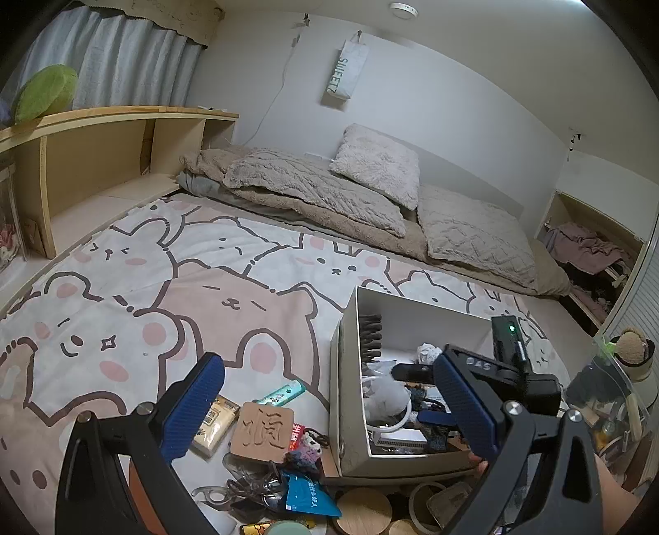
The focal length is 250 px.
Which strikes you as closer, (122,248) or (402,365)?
(402,365)

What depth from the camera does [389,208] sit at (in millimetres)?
926

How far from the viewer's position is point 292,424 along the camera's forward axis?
0.255 m

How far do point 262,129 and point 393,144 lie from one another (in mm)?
640

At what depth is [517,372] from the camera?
158 mm

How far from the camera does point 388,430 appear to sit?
0.810 ft

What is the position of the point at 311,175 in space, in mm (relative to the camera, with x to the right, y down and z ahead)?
(-55, -383, 848)

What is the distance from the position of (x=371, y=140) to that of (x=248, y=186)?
0.571 m

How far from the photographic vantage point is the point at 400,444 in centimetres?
24.2

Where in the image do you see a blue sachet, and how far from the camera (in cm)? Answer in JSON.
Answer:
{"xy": [309, 496], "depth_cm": 18.5}

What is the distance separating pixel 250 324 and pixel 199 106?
4.133 ft

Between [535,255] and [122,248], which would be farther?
[535,255]

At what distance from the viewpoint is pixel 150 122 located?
68.5cm

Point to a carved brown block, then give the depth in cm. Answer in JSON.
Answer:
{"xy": [264, 431], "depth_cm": 24.0}

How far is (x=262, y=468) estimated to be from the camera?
208mm

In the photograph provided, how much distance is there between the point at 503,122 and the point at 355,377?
5.025 ft

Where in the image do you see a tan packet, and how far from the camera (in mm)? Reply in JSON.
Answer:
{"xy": [213, 426], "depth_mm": 226}

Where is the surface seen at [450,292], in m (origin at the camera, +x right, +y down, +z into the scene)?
(0.397, 0.034, 0.743)

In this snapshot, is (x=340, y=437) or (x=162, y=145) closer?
(x=340, y=437)

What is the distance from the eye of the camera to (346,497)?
0.673ft
